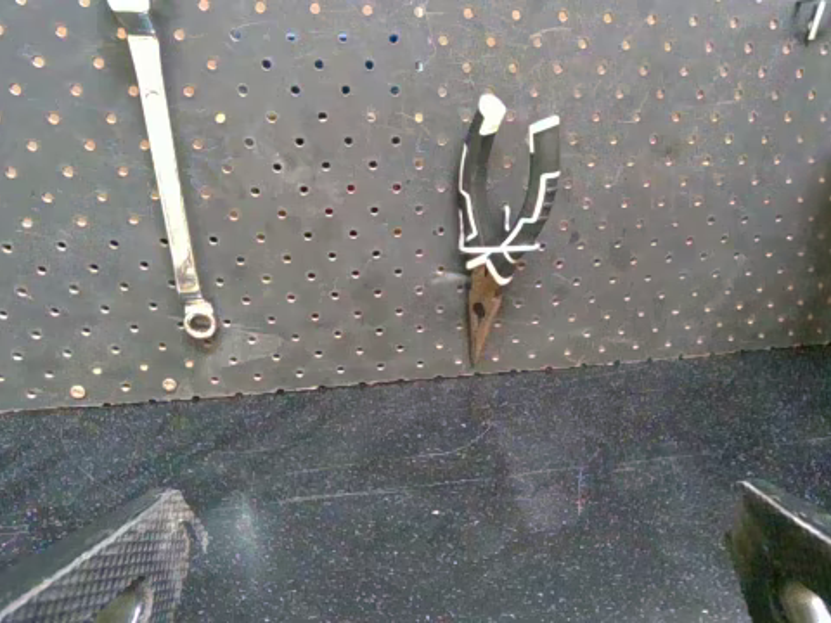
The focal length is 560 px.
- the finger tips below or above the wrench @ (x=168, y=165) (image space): Below.
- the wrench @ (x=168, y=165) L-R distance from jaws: 15.4 cm left.
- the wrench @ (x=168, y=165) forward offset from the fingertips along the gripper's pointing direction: 20.7 cm.
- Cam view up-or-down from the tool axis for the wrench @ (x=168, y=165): Up.
